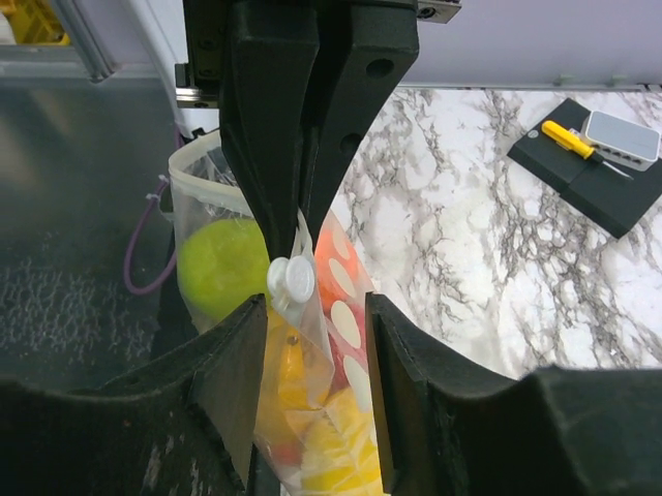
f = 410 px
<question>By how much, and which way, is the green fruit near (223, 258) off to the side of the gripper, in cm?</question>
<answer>Left 5.8 cm.</answer>
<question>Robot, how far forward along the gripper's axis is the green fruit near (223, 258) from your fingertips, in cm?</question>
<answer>~6.9 cm.</answer>
